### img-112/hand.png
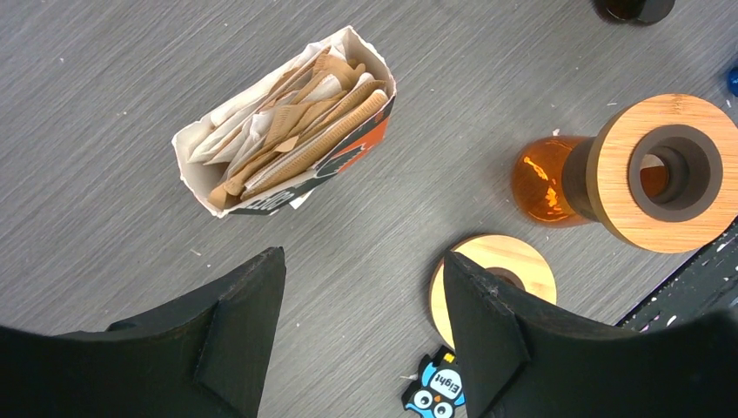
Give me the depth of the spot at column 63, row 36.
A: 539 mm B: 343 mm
B
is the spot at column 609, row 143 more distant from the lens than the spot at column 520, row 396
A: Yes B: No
A
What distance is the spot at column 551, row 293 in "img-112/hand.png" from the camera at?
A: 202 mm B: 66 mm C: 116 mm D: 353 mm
D
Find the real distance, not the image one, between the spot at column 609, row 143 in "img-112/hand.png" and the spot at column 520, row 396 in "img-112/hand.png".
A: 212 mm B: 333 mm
A
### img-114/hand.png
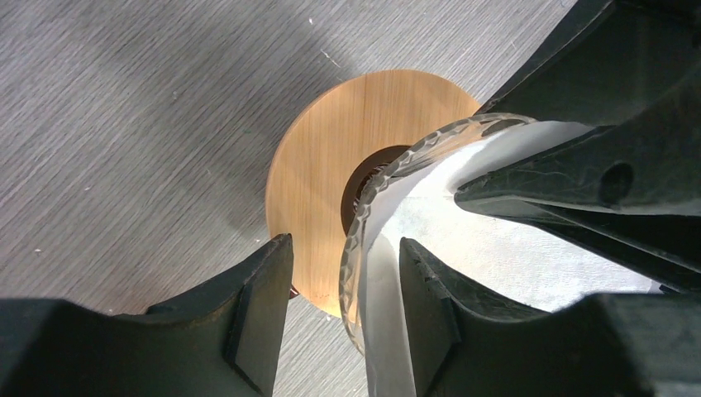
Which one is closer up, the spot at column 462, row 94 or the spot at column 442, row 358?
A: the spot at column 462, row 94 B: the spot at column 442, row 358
B
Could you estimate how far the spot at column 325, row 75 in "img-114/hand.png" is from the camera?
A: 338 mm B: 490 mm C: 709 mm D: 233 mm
D
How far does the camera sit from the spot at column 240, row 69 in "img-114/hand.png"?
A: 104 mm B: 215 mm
B
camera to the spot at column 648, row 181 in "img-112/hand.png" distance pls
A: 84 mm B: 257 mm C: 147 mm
B
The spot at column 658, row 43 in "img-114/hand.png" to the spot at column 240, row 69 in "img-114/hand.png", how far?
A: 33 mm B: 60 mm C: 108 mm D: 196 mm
D
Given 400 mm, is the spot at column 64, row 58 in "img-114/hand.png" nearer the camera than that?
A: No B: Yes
B
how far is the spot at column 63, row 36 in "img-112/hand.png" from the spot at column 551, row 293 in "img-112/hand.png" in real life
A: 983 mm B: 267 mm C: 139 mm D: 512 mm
D
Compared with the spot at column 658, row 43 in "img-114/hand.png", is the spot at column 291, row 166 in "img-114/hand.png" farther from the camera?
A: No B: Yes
B
